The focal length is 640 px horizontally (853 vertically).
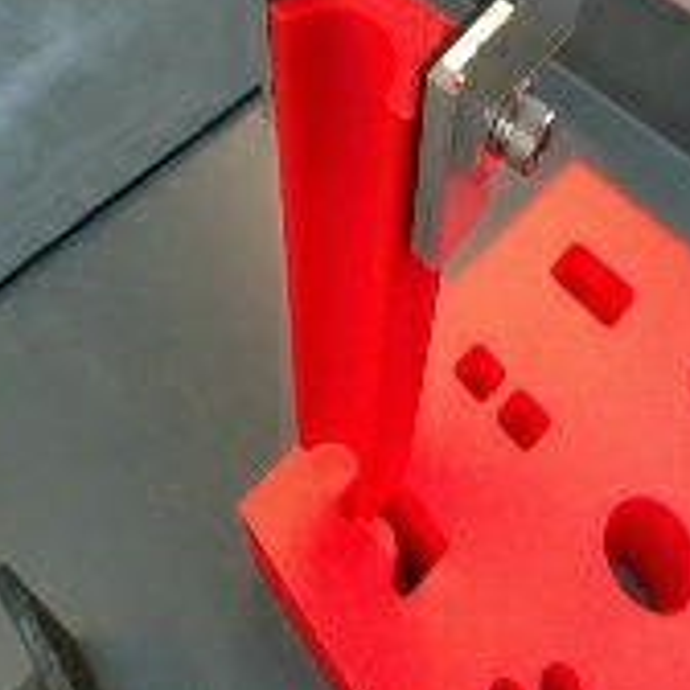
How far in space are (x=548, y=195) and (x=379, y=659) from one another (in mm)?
198

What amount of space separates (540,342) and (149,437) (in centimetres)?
20.0

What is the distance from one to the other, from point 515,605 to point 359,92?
0.17 metres

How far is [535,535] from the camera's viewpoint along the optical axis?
260mm

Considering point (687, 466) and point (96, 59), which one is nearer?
point (687, 466)

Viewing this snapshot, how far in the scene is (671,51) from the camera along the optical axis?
1.309 ft

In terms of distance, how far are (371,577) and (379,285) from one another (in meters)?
0.13

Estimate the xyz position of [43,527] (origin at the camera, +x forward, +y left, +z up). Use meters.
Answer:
(0.318, 0.149, -0.068)

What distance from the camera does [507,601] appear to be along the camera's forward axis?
25.0 centimetres

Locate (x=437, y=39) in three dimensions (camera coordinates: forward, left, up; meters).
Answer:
(0.118, -0.017, 0.043)

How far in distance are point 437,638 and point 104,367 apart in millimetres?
215

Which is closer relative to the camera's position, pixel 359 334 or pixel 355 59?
pixel 355 59

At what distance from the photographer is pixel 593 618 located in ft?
0.81

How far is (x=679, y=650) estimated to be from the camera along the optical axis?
24.1cm

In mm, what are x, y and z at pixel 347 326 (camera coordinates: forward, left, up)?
(178, 0, 4)

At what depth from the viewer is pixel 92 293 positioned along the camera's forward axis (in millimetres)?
379

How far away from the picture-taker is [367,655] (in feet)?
0.80

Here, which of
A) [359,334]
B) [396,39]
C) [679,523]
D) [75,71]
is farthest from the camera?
[75,71]

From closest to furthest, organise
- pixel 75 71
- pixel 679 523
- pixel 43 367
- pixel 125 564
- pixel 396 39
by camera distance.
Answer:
pixel 396 39
pixel 679 523
pixel 125 564
pixel 43 367
pixel 75 71

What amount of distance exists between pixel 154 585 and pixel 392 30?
247 millimetres

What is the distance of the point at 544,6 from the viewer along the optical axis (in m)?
0.10

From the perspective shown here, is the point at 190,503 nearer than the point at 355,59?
No

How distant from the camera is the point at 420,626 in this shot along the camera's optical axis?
246 mm
